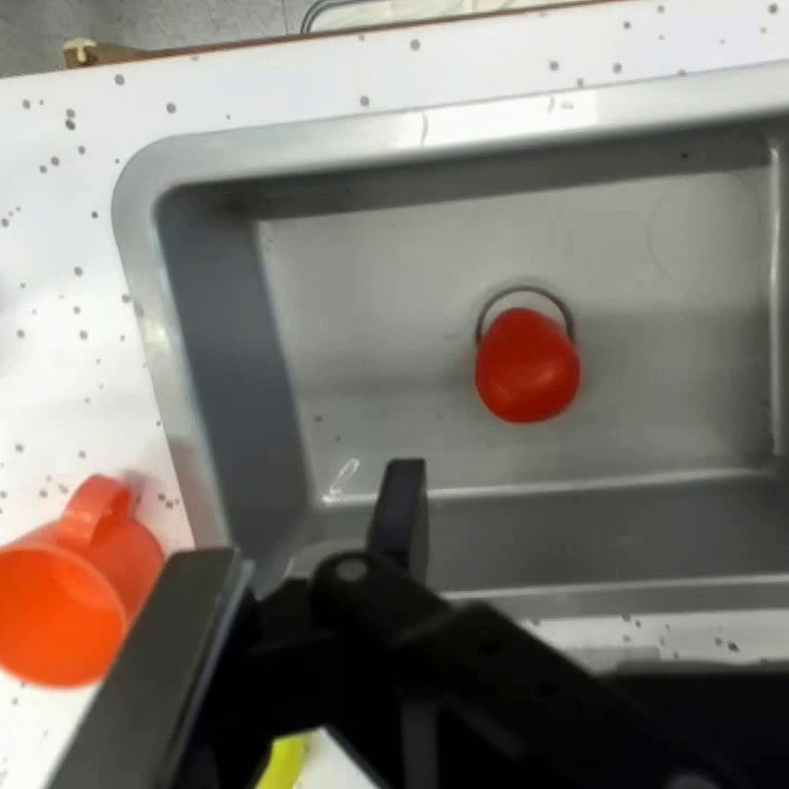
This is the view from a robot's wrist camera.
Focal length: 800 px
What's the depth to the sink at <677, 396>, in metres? 0.344 metres
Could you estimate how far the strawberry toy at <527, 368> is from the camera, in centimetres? 30.2 centimetres
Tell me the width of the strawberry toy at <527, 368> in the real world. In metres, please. 0.040 metres
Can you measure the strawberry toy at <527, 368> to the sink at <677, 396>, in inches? 3.1 inches
